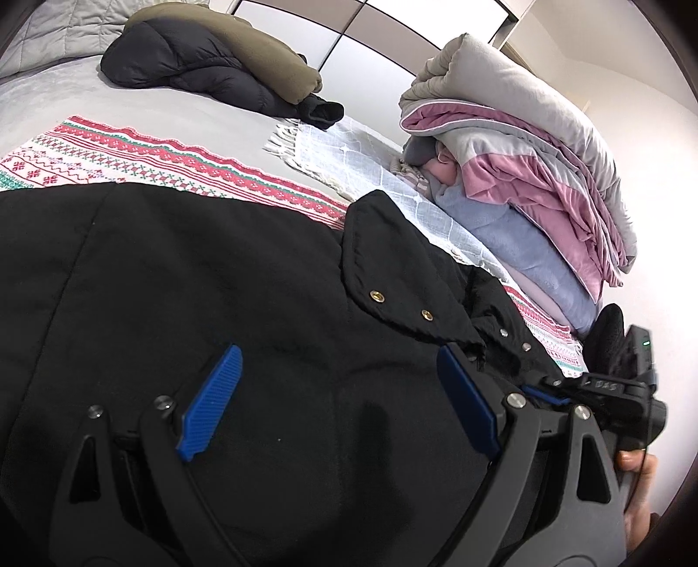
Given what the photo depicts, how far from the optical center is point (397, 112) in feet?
5.27

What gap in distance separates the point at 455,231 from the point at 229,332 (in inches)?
17.72

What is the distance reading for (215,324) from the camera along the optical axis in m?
0.12

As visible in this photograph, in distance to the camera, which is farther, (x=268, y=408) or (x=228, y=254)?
(x=228, y=254)

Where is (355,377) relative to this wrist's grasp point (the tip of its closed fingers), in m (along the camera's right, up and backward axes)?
(0.009, -0.019, -0.010)

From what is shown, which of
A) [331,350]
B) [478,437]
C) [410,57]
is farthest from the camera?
[410,57]

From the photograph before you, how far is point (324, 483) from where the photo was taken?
0.294 ft

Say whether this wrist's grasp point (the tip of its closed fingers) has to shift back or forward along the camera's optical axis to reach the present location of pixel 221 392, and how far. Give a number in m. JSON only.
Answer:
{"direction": "back", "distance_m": 0.048}

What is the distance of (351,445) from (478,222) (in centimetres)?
48.3

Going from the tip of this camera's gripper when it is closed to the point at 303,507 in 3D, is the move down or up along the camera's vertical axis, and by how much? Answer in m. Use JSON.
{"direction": "down", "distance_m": 0.057}

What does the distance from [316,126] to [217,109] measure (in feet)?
0.82

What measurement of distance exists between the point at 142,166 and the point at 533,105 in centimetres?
60.3

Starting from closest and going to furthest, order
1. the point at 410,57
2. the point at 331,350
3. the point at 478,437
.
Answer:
the point at 478,437 → the point at 331,350 → the point at 410,57

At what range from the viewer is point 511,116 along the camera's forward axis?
0.36m

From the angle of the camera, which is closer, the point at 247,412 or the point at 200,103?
the point at 247,412

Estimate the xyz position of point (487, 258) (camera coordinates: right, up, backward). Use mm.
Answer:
(283, 37, -461)

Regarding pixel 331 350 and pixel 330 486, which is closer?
pixel 330 486

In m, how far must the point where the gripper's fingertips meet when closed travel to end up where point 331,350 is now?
0.01

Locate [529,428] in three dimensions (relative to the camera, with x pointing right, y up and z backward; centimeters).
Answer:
(5.3, -4.2, -5.2)

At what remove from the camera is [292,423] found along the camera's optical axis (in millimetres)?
105

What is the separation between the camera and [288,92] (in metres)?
0.43

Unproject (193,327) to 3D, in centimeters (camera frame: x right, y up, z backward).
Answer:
(-6.9, -2.3, -11.1)

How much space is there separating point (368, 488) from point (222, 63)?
0.60 m

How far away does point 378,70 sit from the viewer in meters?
1.41

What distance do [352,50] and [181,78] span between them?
156.9 centimetres

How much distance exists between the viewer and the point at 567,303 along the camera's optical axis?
21.16 inches

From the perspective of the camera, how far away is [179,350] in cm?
9.9
